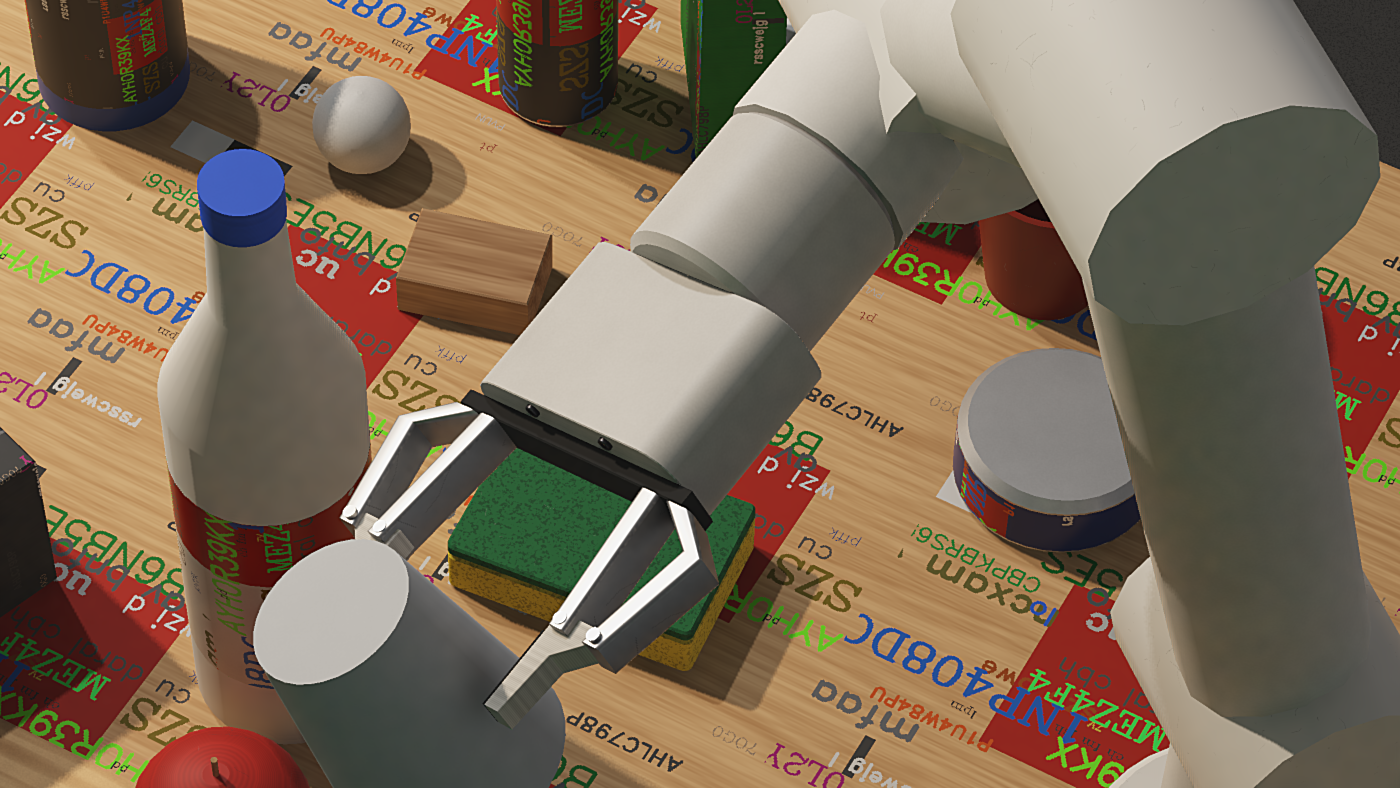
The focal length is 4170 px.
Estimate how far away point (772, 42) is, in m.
1.766
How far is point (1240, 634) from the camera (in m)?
1.382
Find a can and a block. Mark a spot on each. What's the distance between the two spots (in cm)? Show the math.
Can: pixel (1044, 453), depth ≈ 169.9 cm
Block: pixel (474, 272), depth ≈ 176.5 cm
Offset in the image plane ≈ 24.8 cm
Depth offset = 176.5 - 169.9 = 6.6 cm
Total distance = √(offset in the image plane² + depth offset²) = √(24.8² + 6.6²) = 25.7 cm
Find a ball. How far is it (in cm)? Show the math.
Pixel: (361, 125)
Edges: (312, 125), (410, 125)
Size in the image = 410 - 312 = 98 px
Actual size ≈ 4.2 cm
Distance = focal length · actual size / size in the image = 4170 · 4.2 / 98 = 178.7 cm
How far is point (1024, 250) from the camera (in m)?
1.739
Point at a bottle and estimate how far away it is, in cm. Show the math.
Pixel: (254, 434)
Edges: (165, 454), (369, 438)
Size in the image = √((369 - 165)² + (454 - 438)²) = 205 px
Actual size ≈ 7.5 cm
Distance = focal length · actual size / size in the image = 4170 · 7.5 / 205 = 152.6 cm
